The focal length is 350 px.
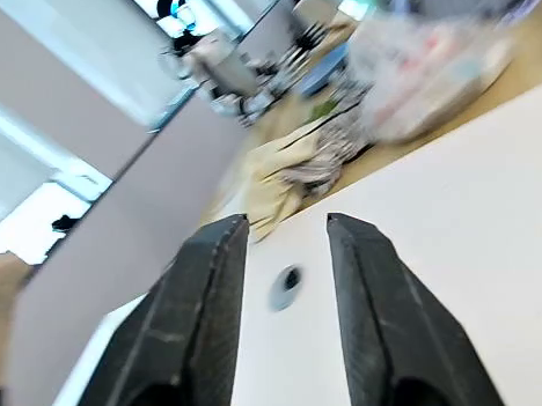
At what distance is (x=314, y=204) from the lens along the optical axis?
0.542m

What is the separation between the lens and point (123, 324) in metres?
0.060

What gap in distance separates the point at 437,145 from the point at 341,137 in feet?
0.710

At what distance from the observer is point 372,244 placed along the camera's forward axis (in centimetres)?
7.4

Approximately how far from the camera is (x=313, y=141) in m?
0.619

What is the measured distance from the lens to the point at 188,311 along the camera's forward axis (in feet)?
0.197

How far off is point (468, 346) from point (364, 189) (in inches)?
15.06

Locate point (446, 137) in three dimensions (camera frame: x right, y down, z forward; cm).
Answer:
(19.1, -7.2, 38.0)

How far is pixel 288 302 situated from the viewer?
0.382 m

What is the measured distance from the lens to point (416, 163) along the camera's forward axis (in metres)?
0.388

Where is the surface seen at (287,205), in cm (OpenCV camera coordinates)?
(2.7, 0.4, 55.1)

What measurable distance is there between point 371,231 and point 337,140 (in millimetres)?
521

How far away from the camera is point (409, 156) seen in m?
0.406

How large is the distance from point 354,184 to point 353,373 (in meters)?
0.399

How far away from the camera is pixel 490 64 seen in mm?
425

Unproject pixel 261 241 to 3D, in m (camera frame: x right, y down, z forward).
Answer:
(-0.015, 0.059, 0.544)
